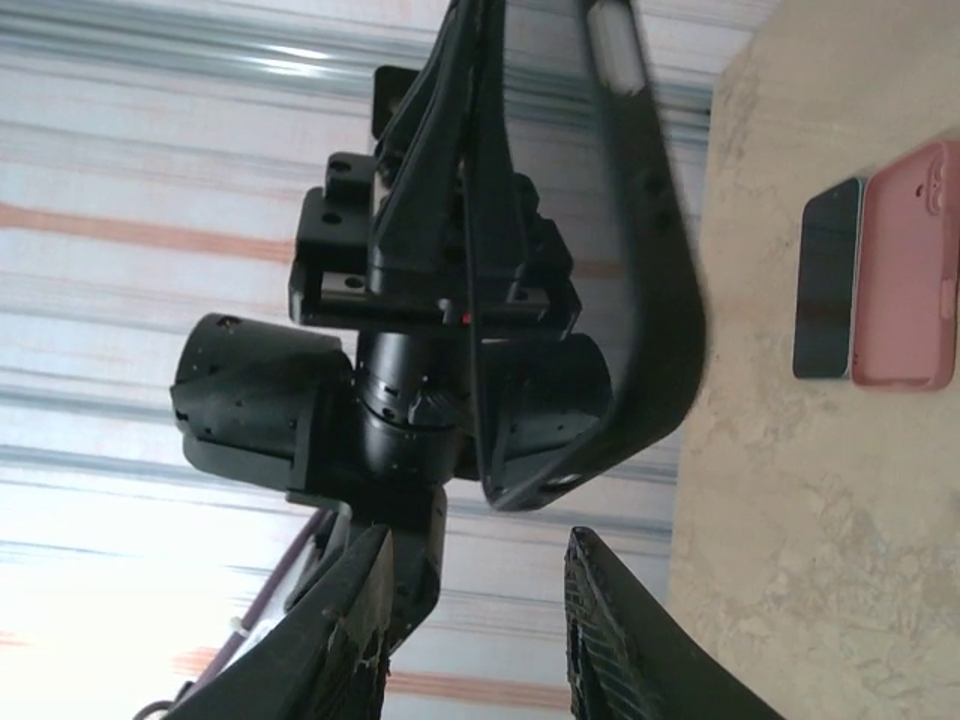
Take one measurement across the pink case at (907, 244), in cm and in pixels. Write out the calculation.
Physical size ≈ 15.2 cm
Edge pixels: (901, 389), (911, 154)
Size in pixels = √((911 − 901)² + (389 − 154)²) = 235 px
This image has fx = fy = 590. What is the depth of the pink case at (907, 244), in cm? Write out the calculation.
Depth = focal length × physical size ÷ size in pixels = 590 × 15.2 ÷ 235 = 38.2 cm
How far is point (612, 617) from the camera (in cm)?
6.8
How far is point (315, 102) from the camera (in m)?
0.78
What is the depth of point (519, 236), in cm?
17.6
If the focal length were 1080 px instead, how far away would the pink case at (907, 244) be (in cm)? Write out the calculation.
Depth = focal length × physical size ÷ size in pixels = 1080 × 15.2 ÷ 235 = 69.9 cm
